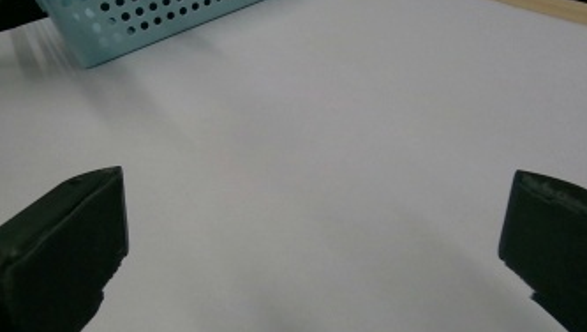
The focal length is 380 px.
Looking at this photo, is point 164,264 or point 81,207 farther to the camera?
point 164,264

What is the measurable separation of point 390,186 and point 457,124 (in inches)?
3.03

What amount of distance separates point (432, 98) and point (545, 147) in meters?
0.082

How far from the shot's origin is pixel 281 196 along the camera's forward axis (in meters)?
0.241

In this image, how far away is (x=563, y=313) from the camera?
75mm

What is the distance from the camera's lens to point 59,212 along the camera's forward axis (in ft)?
0.212

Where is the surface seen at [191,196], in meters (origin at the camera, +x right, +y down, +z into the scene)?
(-0.067, 0.020, 0.247)

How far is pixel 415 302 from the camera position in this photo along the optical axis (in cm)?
18.8

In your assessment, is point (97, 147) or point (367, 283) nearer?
point (367, 283)

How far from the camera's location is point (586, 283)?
0.070 meters

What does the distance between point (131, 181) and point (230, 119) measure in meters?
0.088

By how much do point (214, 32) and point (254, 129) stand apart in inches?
7.13

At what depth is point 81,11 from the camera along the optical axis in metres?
0.343

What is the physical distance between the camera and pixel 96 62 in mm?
379

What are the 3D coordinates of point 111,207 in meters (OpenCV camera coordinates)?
(-0.038, 0.009, 0.078)

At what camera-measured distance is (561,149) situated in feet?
0.815

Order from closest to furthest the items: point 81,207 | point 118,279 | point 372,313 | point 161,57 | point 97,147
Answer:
1. point 81,207
2. point 372,313
3. point 118,279
4. point 97,147
5. point 161,57

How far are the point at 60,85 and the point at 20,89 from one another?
0.043m

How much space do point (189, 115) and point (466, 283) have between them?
0.229 meters

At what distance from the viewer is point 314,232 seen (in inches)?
8.68

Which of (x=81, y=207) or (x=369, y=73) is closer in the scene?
(x=81, y=207)

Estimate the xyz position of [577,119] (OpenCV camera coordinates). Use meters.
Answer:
(0.192, -0.032, 0.267)

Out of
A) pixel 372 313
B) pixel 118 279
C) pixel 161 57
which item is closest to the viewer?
pixel 372 313
